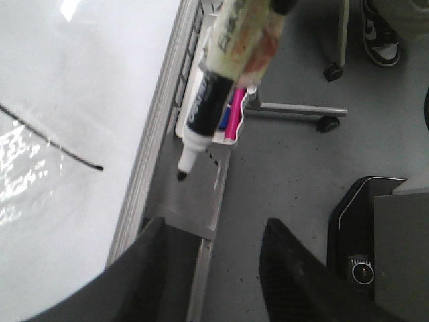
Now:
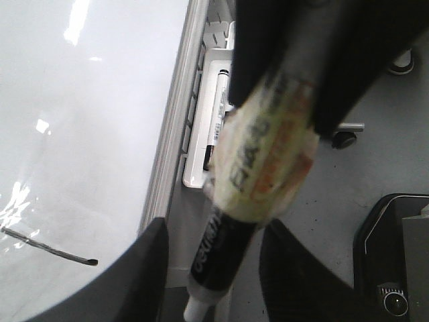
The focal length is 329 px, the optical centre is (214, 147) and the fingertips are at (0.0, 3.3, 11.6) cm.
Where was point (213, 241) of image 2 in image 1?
[203, 95]
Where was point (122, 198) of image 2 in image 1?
[126, 120]
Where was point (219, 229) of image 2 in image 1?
[208, 85]
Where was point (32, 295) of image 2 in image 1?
[49, 185]
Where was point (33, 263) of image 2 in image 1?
[52, 159]
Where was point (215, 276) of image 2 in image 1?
[202, 121]
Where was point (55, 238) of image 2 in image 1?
[70, 143]
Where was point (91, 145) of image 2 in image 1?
[102, 71]
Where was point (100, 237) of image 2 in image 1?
[106, 149]
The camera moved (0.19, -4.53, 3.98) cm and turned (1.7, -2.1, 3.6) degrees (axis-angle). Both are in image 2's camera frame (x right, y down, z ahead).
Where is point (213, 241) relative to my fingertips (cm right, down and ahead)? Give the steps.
Same point in image 1: (203, 95)
Lens distortion: small
Corrected for the turn = (203, 95) rotated by (-1.7, 2.1, -3.6) degrees = (212, 105)
Disparity in y = 105 - 241 = -136 px
Pixels from centre = 105 - 147 = -42 px
Depth = (focal length · move down - pixels from centre · move ahead) / disparity = (329 · (-4.53) - (-42) · 3.98) / (-136) = (-1490.37 - (-167.16)) / (-136) = -1323.21 / (-136) = 9.7 cm
Right of the camera = (x - centre x) · depth / focal length = (213 - 214) · 9.7 / 329 = 0.0 cm
Down from the camera = (y - centre y) · depth / focal length = (241 - 147) · 9.7 / 329 = 2.8 cm
From the fingertips = (right, down, depth) - fingertips = (0.0, 2.8, 9.7) - (0.0, 3.3, 11.6) = (0.0, -0.5, -1.9) cm
Between the fingers? maybe
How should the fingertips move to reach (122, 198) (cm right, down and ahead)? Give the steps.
Same point in image 1: (126, 120)
Lens distortion: small
Corrected for the turn = (126, 120) rotated by (-1.7, 2.1, -3.6) degrees = (138, 135)
Disparity in y = 135 - 198 = -63 px
Pixels from centre = 135 - 147 = -12 px
Depth = (focal length · move down - pixels from centre · move ahead) / disparity = (329 · (-4.53) - (-12) · 3.98) / (-63) = (-1490.37 - (-47.76)) / (-63) = -1442.61 / (-63) = 22.9 cm
Right of the camera = (x - centre x) · depth / focal length = (122 - 214) · 22.9 / 329 = -6.4 cm
Down from the camera = (y - centre y) · depth / focal length = (198 - 147) · 22.9 / 329 = 3.5 cm
From the fingertips = (right, down, depth) - fingertips = (-6.4, 3.5, 22.9) - (0.0, 3.3, 11.6) = (-6.4, 0.2, 11.3) cm
Between the fingers? no
